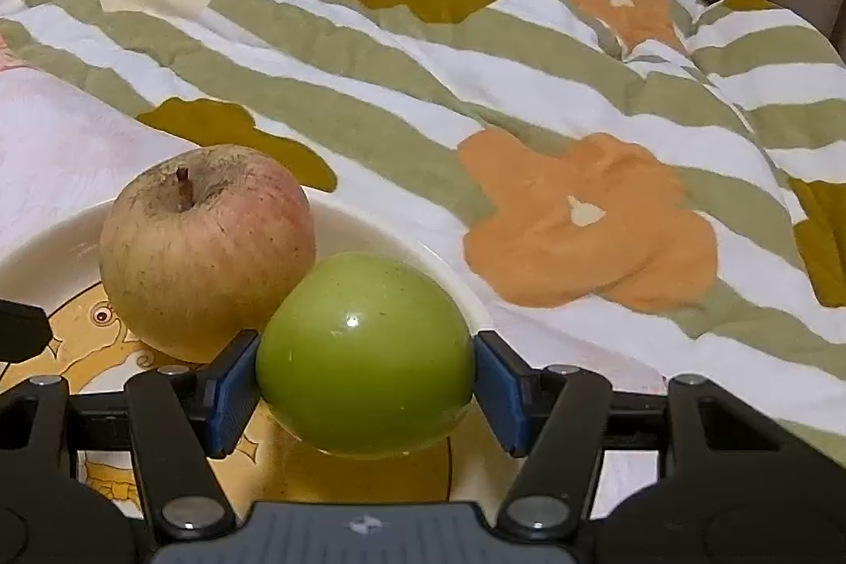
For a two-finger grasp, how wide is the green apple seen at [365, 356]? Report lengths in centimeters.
Maybe 4.7 cm.
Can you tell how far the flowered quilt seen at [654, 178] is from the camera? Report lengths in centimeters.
About 54.8 cm from the camera.
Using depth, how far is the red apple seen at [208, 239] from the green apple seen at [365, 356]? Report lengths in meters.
I get 0.065 m.
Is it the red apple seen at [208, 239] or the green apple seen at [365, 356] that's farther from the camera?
The red apple is the more distant one.
